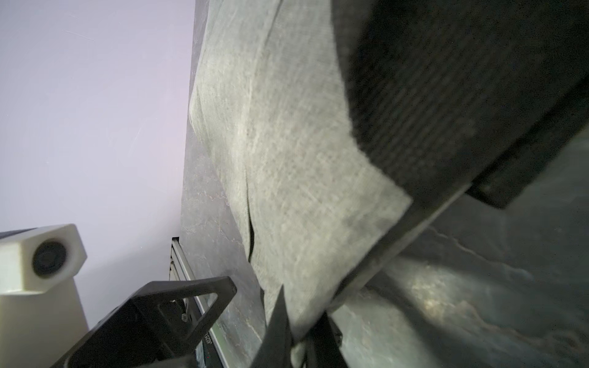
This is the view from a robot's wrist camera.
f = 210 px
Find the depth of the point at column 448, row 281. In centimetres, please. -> 8.0 centimetres
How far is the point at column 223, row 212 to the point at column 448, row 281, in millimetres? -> 234 millimetres
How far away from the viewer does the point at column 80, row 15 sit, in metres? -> 0.381 metres
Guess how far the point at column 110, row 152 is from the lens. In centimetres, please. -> 44.5 centimetres
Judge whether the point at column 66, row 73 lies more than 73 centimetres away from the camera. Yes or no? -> No
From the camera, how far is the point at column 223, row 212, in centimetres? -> 26.0 centimetres
